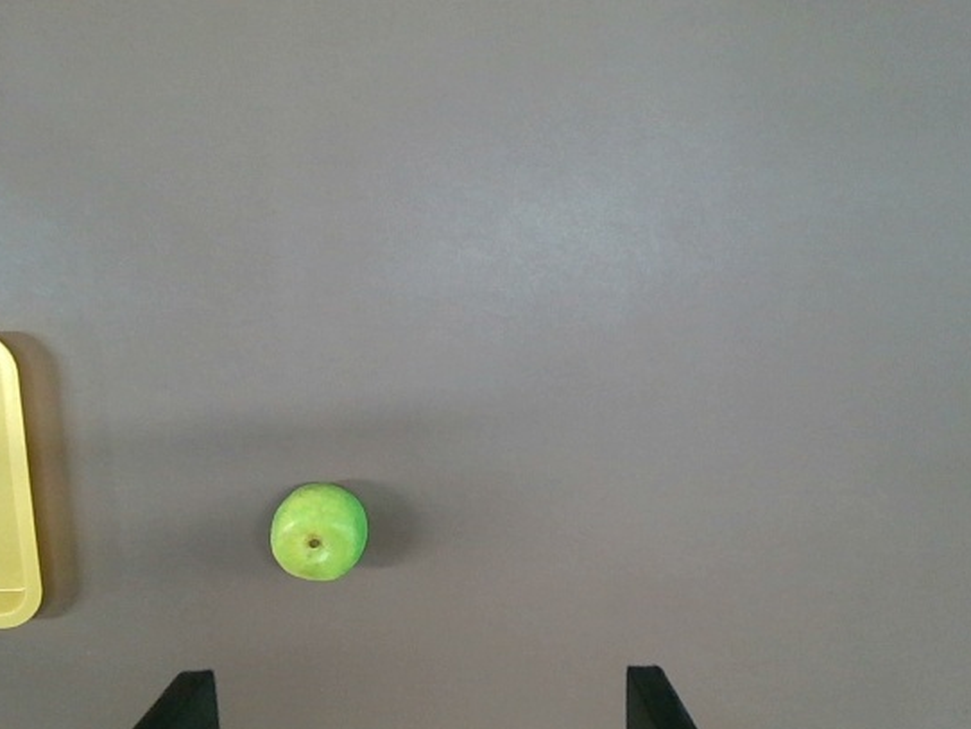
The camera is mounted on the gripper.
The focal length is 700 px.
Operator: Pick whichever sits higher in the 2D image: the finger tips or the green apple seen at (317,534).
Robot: The green apple seen at (317,534) is higher in the 2D image.
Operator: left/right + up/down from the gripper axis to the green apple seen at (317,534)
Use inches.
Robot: Move the gripper 4.2in left and 2.9in down.
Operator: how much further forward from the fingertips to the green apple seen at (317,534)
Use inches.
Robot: 15.7in ahead.
